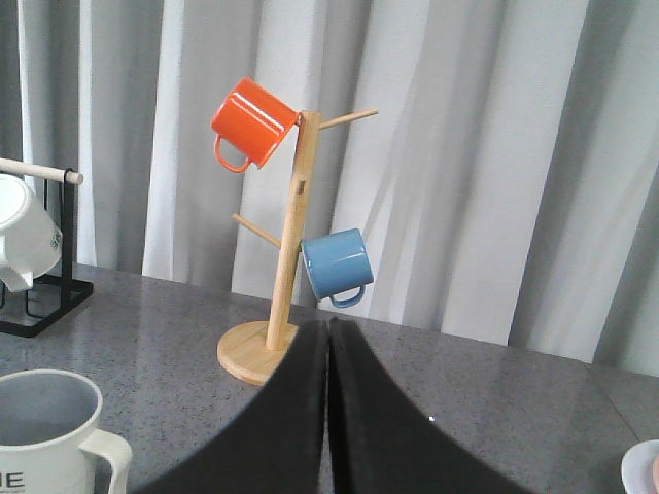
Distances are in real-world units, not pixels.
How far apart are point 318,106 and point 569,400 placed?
48.3cm

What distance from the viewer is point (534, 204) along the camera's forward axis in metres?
0.658

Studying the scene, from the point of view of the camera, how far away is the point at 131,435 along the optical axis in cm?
45.0

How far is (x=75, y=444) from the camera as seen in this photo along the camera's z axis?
31.3cm

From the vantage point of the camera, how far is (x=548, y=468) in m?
0.498

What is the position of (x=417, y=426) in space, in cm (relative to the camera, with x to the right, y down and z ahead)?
(1.3, 2.7, 7.2)

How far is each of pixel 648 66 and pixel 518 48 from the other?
0.151 metres

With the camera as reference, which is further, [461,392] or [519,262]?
[519,262]

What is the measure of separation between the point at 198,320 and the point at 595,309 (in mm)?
538

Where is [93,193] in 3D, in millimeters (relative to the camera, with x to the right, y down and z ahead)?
(-332, -59, 729)

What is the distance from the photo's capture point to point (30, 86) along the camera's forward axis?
27.04 inches

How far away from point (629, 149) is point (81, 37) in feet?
2.300

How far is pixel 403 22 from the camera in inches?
24.06

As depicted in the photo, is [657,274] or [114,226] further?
[114,226]

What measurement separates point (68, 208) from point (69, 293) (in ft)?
0.358

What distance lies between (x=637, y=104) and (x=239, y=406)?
0.577 meters

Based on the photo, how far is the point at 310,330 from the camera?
0.347 ft

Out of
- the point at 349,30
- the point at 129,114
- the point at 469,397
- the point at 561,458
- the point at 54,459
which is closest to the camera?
the point at 54,459

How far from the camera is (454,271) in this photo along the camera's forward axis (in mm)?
717

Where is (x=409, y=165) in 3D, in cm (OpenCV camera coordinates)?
(11.0, -9.2, 67.0)

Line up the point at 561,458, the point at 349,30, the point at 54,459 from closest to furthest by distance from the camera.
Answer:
the point at 54,459 < the point at 561,458 < the point at 349,30

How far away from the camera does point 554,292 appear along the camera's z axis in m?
0.709
